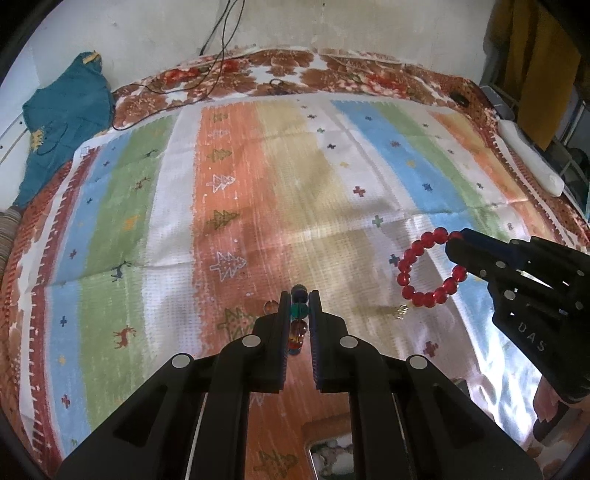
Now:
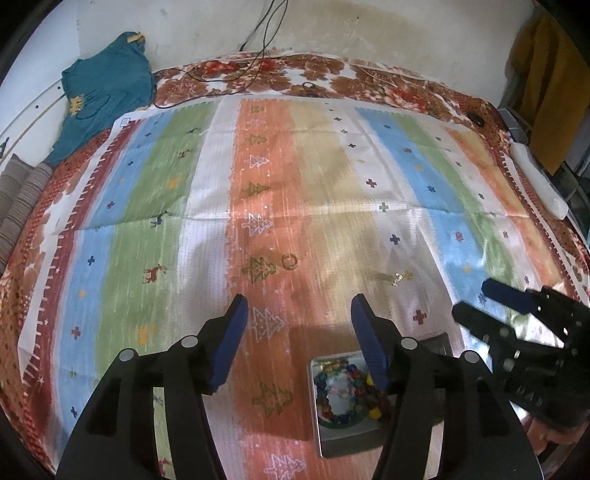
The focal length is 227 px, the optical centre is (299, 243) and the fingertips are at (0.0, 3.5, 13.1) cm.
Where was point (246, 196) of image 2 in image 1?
[212, 229]
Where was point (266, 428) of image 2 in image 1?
out of view
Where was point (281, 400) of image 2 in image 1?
[284, 464]
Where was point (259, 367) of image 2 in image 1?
[255, 436]
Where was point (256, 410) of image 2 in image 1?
[259, 476]
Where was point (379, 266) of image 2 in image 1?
[379, 298]
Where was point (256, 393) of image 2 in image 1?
[257, 462]
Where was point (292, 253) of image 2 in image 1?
[274, 298]
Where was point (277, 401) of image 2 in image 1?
[280, 466]
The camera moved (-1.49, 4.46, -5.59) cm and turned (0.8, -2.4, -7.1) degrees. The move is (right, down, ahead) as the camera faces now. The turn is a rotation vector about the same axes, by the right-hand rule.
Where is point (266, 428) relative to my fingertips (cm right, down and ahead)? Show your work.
Same point in image 1: out of view, so can't triangulate
Estimated depth ≈ 16.5 cm
Right of the camera ≈ -3.2 cm
Down from the camera ≈ 18.0 cm
Offset = (right, down, depth) − fingertips = (-3.2, 18.0, 16.5) − (0.0, 3.5, 13.1) = (-3.2, 14.5, 3.4) cm
Is that point where the fingertips would close? no
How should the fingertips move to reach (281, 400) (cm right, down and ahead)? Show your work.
Same point in image 1: (284, 464)
Lens distortion: too large to triangulate
Estimated depth ≈ 18.5 cm
Right of the camera ≈ -1.8 cm
Down from the camera ≈ 15.4 cm
Offset = (right, down, depth) − fingertips = (-1.8, 15.4, 18.5) − (0.0, 3.5, 13.1) = (-1.8, 11.9, 5.4) cm
Is that point where the fingertips would close? no
